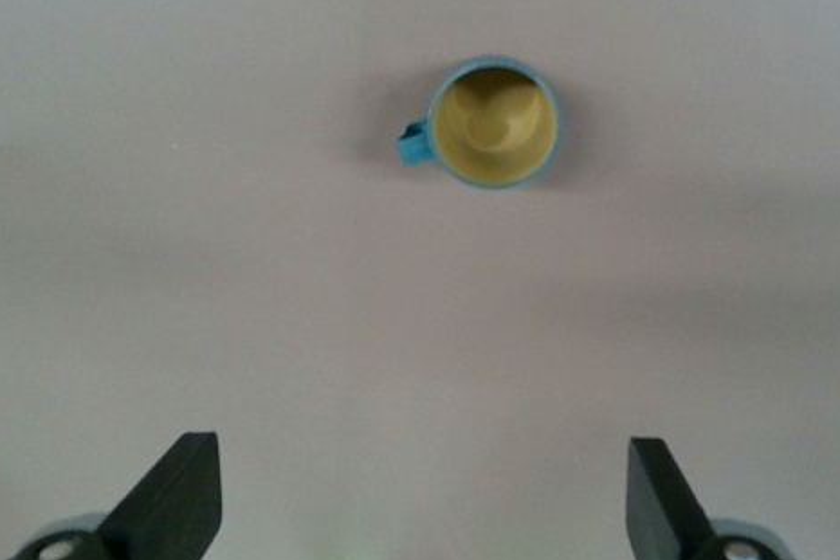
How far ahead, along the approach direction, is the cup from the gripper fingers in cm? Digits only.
37.6
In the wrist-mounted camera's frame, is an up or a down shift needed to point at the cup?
up
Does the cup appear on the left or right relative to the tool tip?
right
